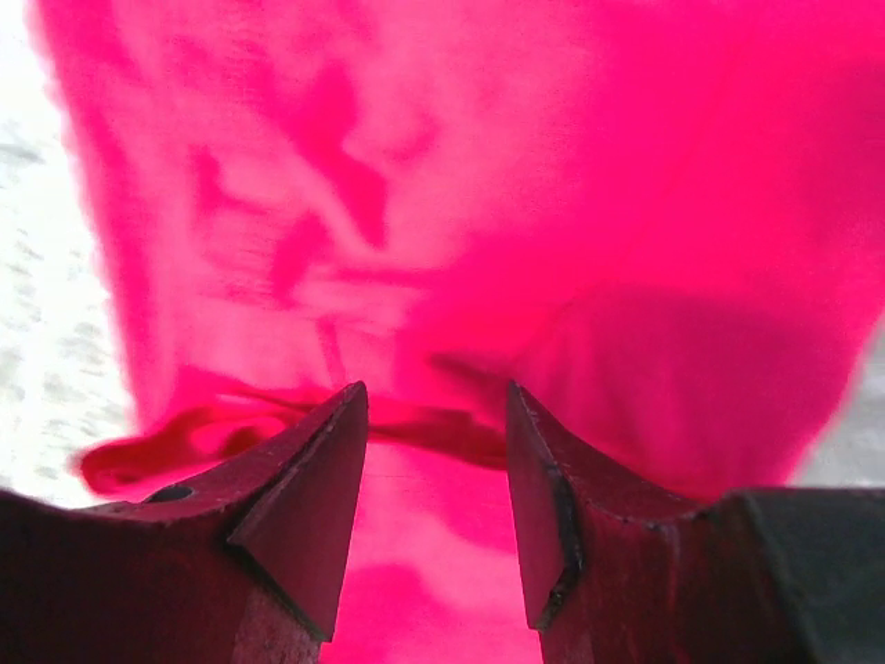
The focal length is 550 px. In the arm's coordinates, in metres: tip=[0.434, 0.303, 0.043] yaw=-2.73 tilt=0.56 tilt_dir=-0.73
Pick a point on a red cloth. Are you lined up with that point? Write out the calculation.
Red cloth: at (606, 204)
Going straight down, the gripper lands at: (454, 364)
Offset right in the image ~ 0.042 m
Offset up in the image ~ 0.051 m
Image right, in the arm's axes = (cos(yaw), sin(yaw)) = (cos(-2.73), sin(-2.73)) = (-0.916, -0.400)
Image up, in the arm's axes = (-sin(yaw), cos(yaw)) = (0.400, -0.916)
Move = offset right * image right + offset up * image up = 0.042 * (-0.916, -0.400) + 0.051 * (0.400, -0.916) = (-0.018, -0.064) m
New position = tip + move = (0.434, 0.303) + (-0.018, -0.064) = (0.416, 0.239) m
Length of the move = sqrt((-0.018)**2 + (-0.064)**2) = 0.066 m
Lined up (within 0.02 m)? 0.066 >= 0.02, so no
